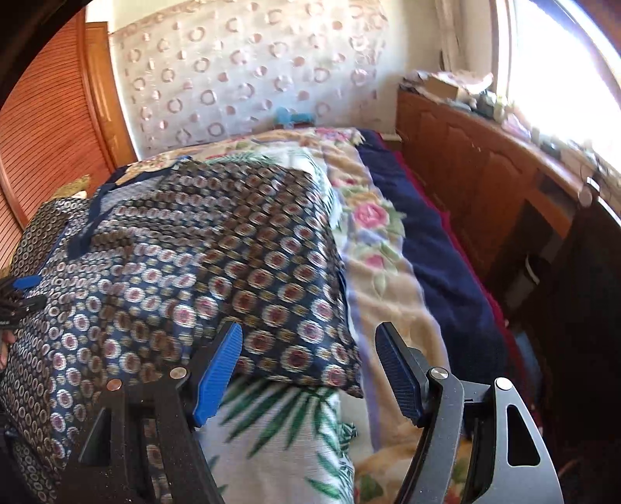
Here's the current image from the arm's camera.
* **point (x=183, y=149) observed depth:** 4.0 feet
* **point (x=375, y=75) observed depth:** 4.7 feet
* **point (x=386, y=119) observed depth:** 5.6 feet
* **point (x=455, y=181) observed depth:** 3.8 feet
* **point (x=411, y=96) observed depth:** 4.4 feet
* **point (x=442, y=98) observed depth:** 3.6 feet
